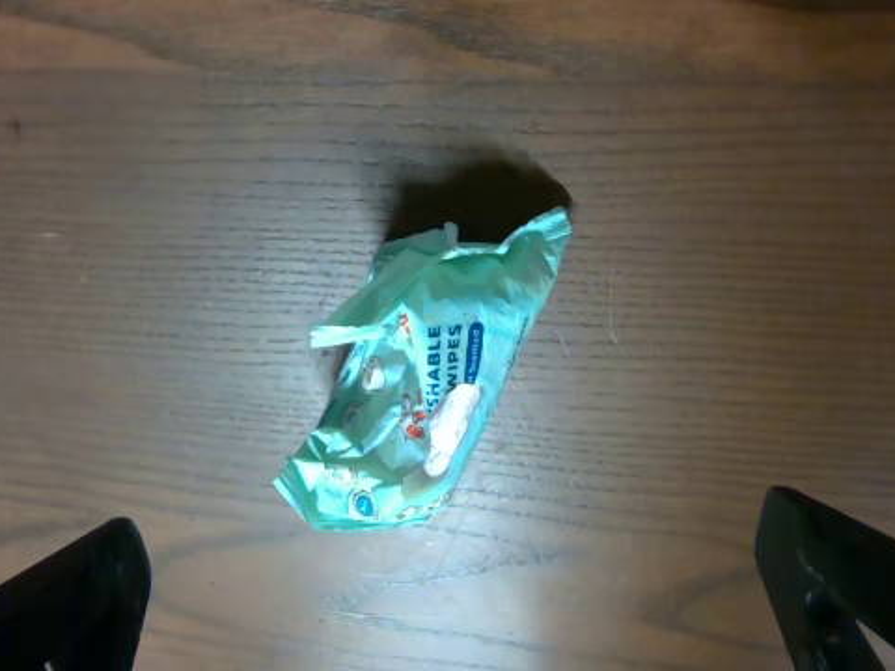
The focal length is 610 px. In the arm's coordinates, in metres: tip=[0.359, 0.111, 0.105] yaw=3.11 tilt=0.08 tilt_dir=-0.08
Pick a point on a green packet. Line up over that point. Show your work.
Green packet: at (440, 315)
Going straight down, the gripper lands at: (455, 356)
Offset right in the image ≈ -0.004 m
Offset up in the image ≈ 0.011 m
Image right, in the arm's axes = (cos(yaw), sin(yaw)) = (cos(3.11), sin(3.11)) = (-1.000, 0.032)
Image up, in the arm's axes = (-sin(yaw), cos(yaw)) = (-0.032, -1.000)
Move = offset right * image right + offset up * image up = -0.004 * (-1.000, 0.032) + 0.011 * (-0.032, -1.000) = (0.004, -0.011) m
Target = tip + move = (0.359, 0.111) + (0.004, -0.011) = (0.363, 0.100) m
Distance to move = sqrt(0.004^2 + (-0.011)^2) = 0.012 m
Lined up before the move (within 0.02 m)? 0.012 < 0.02, so yes
